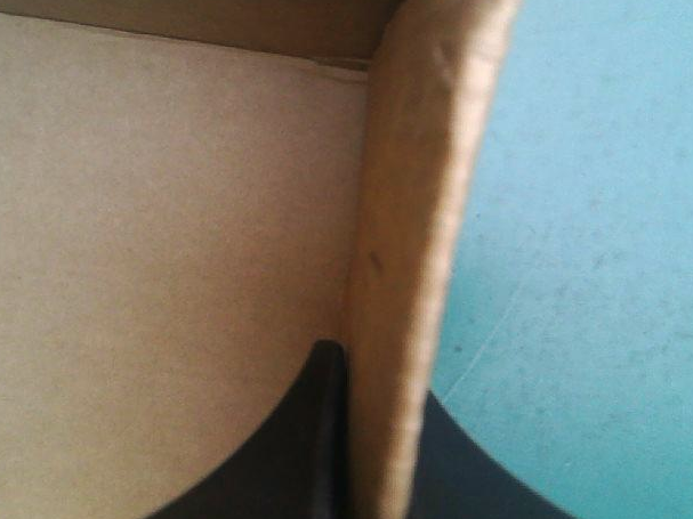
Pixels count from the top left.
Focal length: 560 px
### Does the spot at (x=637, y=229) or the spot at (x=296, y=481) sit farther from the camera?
The spot at (x=637, y=229)

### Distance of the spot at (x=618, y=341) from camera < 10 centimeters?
Nope

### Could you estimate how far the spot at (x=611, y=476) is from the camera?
Around 16.5 centimeters

